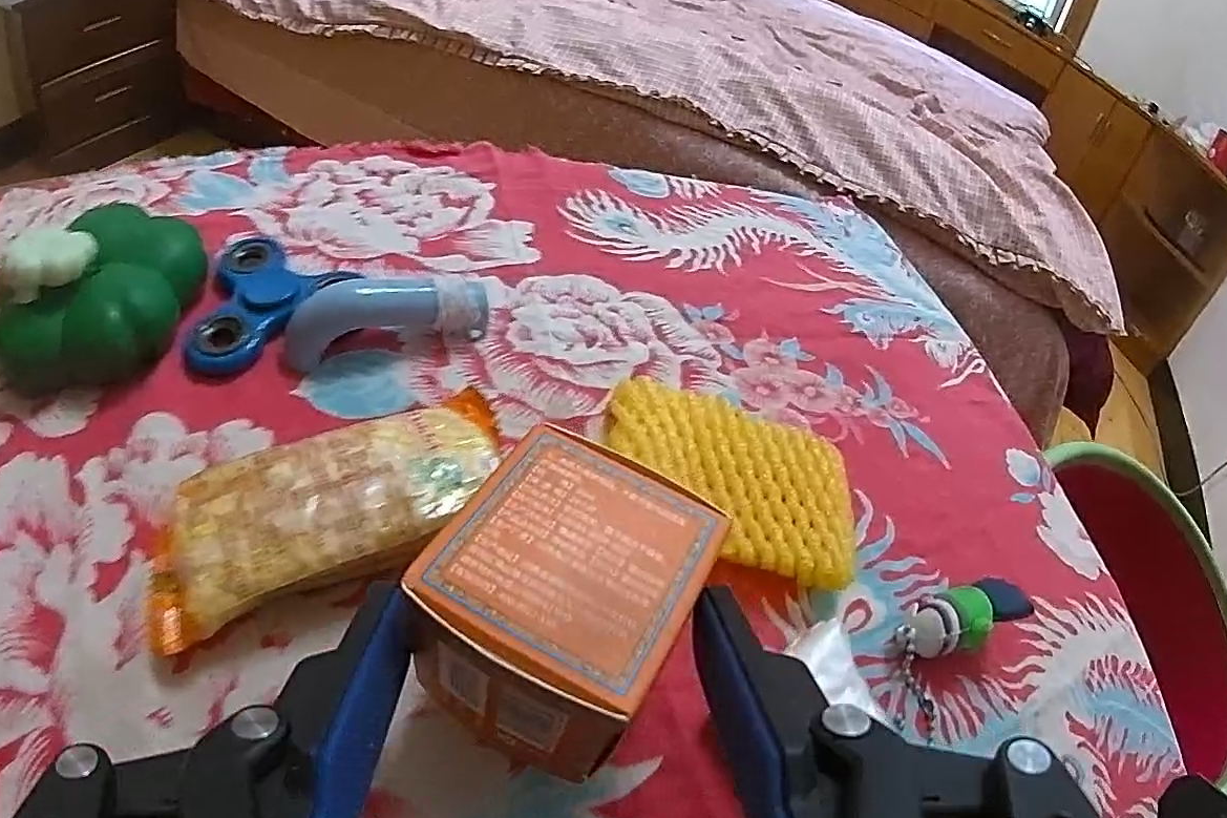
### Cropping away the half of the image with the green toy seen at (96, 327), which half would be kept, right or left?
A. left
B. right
B.

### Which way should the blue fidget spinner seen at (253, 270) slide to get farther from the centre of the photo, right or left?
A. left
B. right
A.

